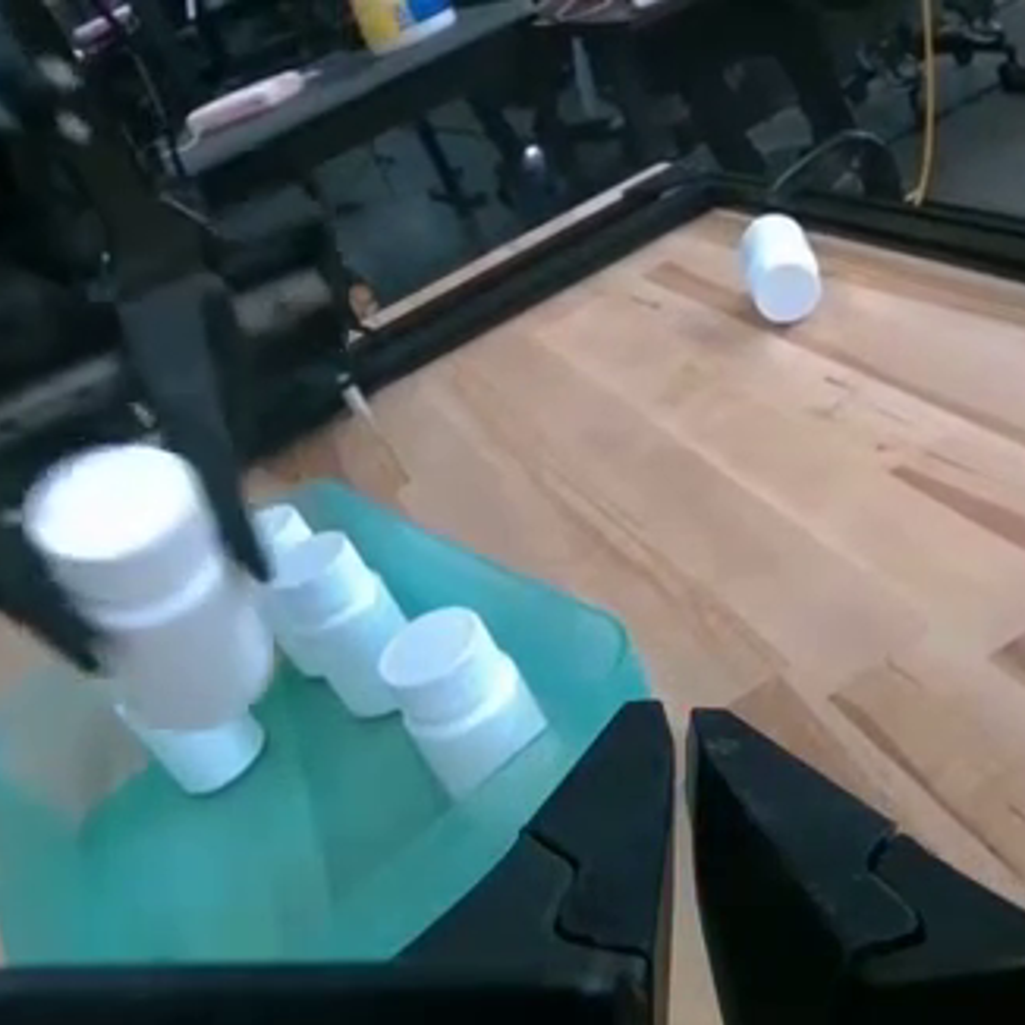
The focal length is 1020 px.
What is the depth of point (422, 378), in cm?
72.2
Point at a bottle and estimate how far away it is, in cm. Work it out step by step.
Position in the image: (117, 514)
Opposite edges: (98, 647), (237, 574)
Size in pixels = sqrt((237 - 98)^2 + (647 - 574)^2) = 157 px
Real size: about 3.4 cm
Distance from the camera = focal length * real size / size in pixels = 1020 * 3.4 / 157 = 22.1 cm
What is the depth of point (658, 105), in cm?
282.5
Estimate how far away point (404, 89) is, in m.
1.141
